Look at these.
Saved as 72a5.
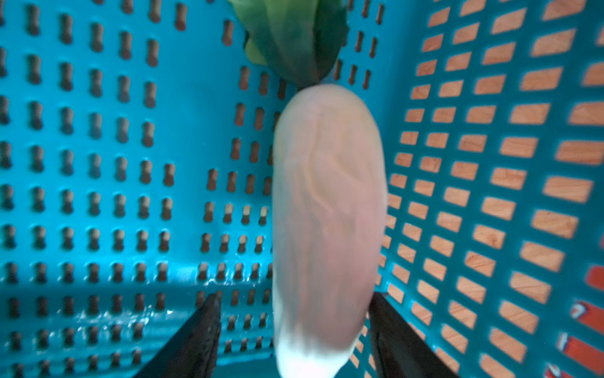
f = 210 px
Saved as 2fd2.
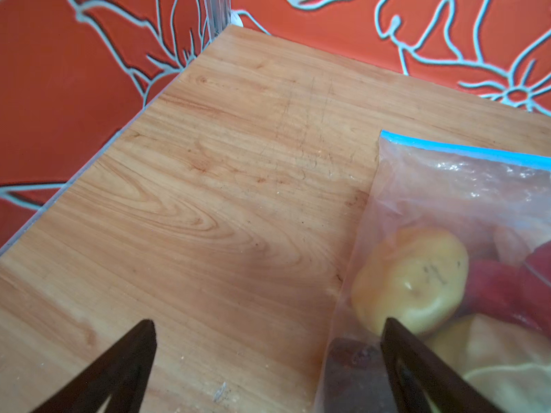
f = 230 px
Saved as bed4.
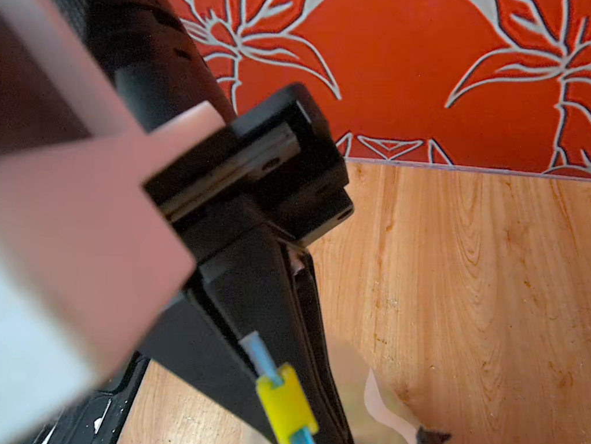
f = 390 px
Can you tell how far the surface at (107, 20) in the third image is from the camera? The surface at (107, 20) in the third image lies at roughly 14.1 cm from the camera.
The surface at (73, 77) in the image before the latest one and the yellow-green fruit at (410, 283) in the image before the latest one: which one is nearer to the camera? Comparing the surface at (73, 77) in the image before the latest one and the yellow-green fruit at (410, 283) in the image before the latest one, the smaller distance from the camera belongs to the yellow-green fruit at (410, 283) in the image before the latest one.
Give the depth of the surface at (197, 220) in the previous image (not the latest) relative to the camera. The picture puts the surface at (197, 220) in the previous image (not the latest) at a depth of 22.9 cm.
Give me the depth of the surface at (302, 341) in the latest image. Seen from the camera, the surface at (302, 341) in the latest image lies at a depth of 11.2 cm.
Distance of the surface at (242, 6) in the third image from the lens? The distance from the camera to the surface at (242, 6) in the third image is 54.1 cm.
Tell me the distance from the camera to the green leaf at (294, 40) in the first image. In camera coordinates, the green leaf at (294, 40) in the first image has a depth of 8.0 cm.
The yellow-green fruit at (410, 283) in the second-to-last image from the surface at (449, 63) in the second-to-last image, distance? The estimated distance from the surface at (449, 63) in the second-to-last image to the yellow-green fruit at (410, 283) in the second-to-last image is 37.9 cm.
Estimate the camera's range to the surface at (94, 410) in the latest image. Relative to the camera, the surface at (94, 410) in the latest image sits at a depth of 45.3 cm.
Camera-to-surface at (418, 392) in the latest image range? Looking through the camera, the surface at (418, 392) in the latest image is about 40.5 cm away.
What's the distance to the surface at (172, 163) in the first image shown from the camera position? The distance between the lens and the surface at (172, 163) in the first image shown is 9.6 cm.
